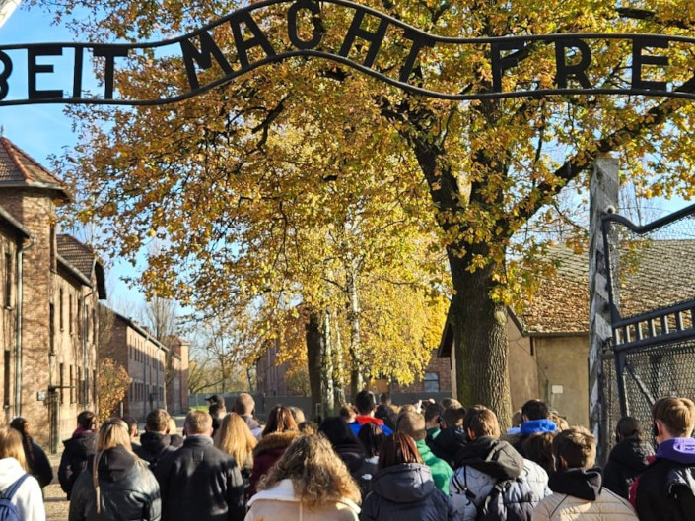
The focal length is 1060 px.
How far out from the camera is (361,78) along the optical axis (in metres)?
15.9

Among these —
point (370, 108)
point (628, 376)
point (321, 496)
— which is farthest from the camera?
point (370, 108)

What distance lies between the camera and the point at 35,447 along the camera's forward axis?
437 inches

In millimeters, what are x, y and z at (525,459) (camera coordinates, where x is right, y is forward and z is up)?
(1148, 6933, -1285)

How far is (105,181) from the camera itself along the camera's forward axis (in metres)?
18.8

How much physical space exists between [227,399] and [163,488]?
57.8m

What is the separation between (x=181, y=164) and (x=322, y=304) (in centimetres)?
1141

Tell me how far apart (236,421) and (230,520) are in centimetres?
87

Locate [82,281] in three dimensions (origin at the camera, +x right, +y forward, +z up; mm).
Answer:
(-12642, 49980, -990)

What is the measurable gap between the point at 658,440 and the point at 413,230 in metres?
15.5

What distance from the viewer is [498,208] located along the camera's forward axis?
1664 centimetres

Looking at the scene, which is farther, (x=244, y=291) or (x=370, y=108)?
(x=244, y=291)

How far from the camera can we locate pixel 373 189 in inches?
746

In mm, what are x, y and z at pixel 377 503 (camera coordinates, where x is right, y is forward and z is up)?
(158, 5737, -1311)

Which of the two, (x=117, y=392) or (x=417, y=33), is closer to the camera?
(x=417, y=33)

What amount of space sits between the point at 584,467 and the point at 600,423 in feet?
18.8

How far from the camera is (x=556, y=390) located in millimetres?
29766

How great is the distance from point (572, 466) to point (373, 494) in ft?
3.49

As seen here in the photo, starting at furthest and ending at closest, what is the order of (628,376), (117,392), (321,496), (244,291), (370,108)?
(117,392), (244,291), (370,108), (628,376), (321,496)

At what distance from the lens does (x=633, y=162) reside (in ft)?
61.0

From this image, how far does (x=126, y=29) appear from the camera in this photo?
707 inches

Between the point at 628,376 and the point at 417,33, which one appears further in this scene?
the point at 628,376

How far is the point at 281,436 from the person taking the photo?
8.07 metres
